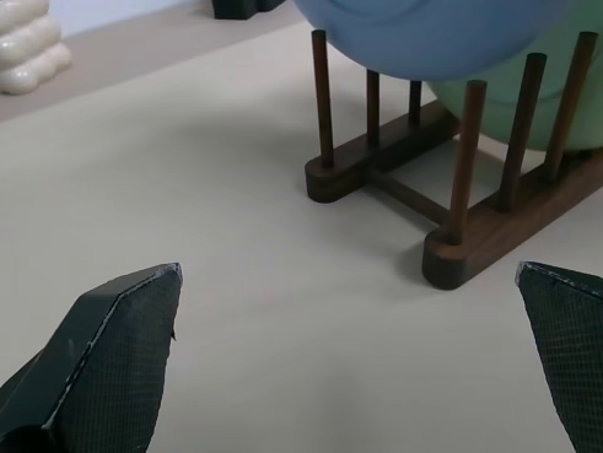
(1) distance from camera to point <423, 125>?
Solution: 316 millimetres
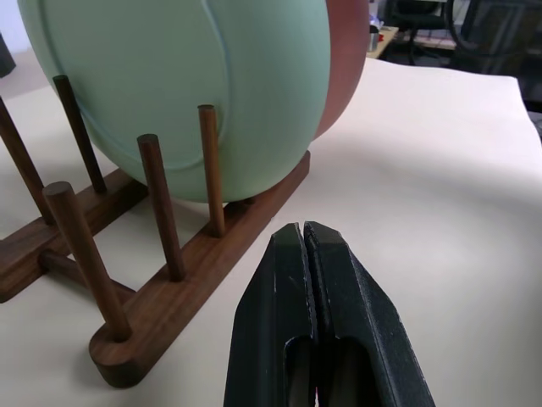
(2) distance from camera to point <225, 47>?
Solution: 141 millimetres
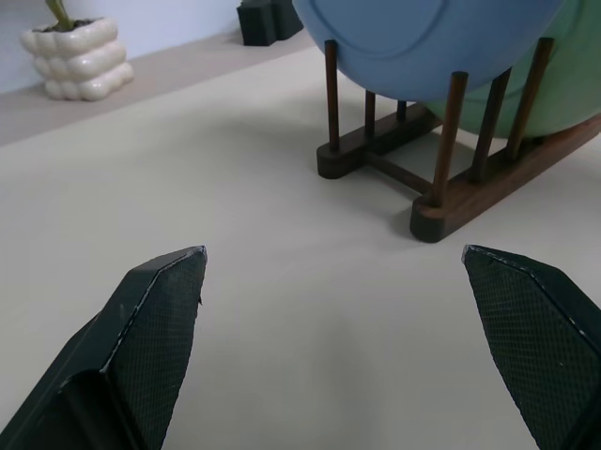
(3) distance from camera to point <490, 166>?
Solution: 246 millimetres
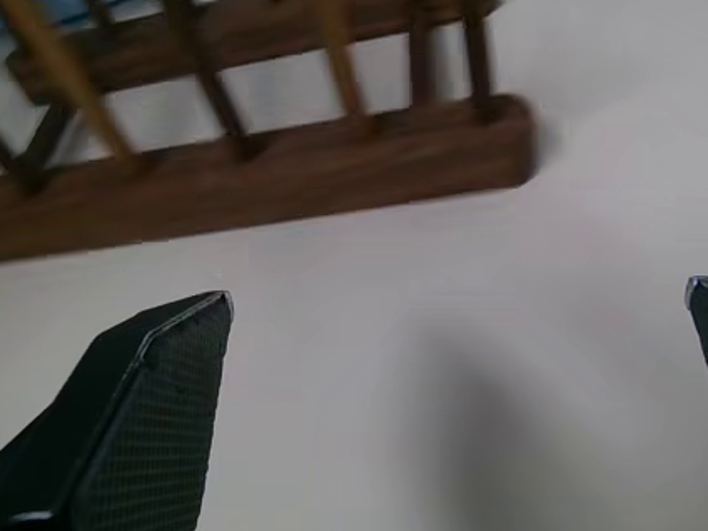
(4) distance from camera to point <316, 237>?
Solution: 215 millimetres
